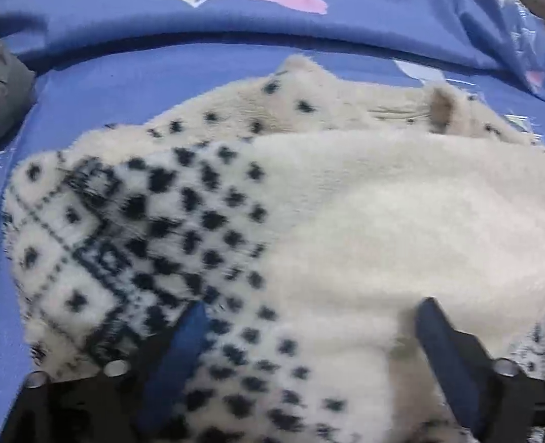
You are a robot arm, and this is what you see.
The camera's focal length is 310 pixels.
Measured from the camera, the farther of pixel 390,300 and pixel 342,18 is pixel 342,18.
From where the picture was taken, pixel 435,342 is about 88 millimeters away.
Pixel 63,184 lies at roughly 97 millimeters from the camera.
